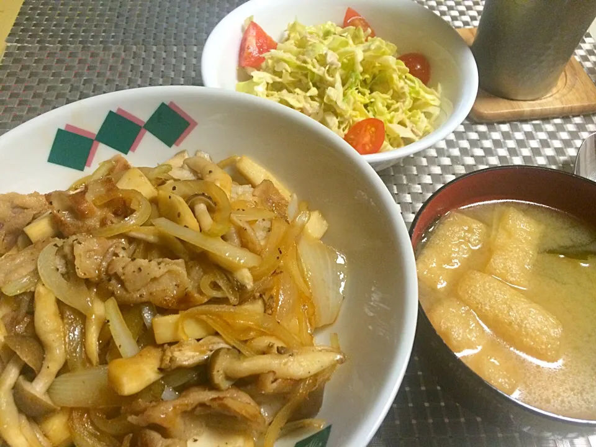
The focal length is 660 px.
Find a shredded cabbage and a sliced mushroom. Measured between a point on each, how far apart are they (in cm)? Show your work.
Shredded cabbage: at (346, 82), depth ~ 39.9 cm
Sliced mushroom: at (269, 362), depth ~ 23.7 cm
Gap in the image plane ~ 14.0 cm
Depth gap = 39.9 - 23.7 = 16.2 cm
Straight-line distance = sqrt(gap in the image plane**2 + depth gap**2) = sqrt(14.0**2 + 16.2**2) = 21.4 cm
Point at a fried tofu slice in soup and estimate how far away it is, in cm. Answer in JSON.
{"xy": [512, 315], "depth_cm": 28.5}
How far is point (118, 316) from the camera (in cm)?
24.3
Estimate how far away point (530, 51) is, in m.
0.393
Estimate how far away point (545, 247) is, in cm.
31.9
